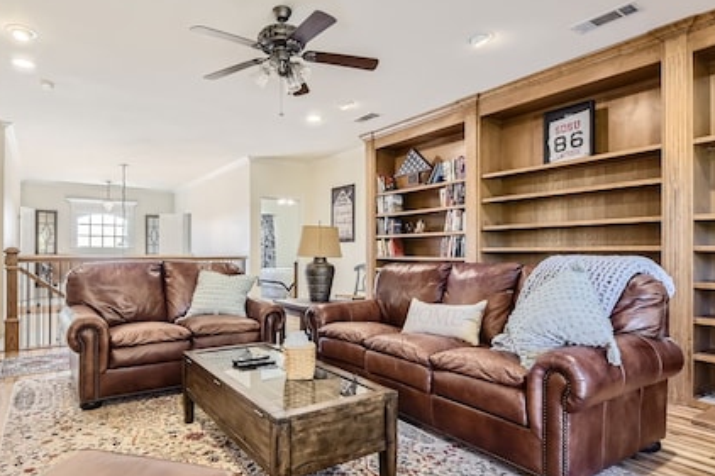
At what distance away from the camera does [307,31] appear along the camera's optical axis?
264cm

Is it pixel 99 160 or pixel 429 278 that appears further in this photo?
pixel 99 160

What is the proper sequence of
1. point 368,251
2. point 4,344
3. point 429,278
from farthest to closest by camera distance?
point 368,251 → point 4,344 → point 429,278

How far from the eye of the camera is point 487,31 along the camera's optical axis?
11.1 ft

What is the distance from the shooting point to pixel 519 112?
4.80m

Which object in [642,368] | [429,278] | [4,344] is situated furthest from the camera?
[4,344]

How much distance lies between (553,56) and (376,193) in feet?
8.47

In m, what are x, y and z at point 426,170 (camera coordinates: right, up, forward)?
(0.77, 0.78, 5.57)

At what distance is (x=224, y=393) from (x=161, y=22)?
7.84 feet

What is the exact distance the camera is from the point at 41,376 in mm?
3470

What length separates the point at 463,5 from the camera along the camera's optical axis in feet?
9.87

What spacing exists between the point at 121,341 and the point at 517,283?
104 inches

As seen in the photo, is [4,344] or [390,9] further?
[4,344]

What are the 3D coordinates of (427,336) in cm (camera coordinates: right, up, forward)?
(42, -62, 295)

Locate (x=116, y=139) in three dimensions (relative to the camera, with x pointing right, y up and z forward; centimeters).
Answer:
(-324, 131, 588)

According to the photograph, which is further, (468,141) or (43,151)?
(43,151)

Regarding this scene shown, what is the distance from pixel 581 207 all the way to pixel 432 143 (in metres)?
1.94

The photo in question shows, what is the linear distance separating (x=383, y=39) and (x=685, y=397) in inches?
126

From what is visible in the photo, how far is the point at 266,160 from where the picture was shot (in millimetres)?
7278

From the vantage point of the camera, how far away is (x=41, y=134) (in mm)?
5505

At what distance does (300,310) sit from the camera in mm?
4597

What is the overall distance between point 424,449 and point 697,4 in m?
3.16

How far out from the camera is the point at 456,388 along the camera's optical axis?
2.41 meters
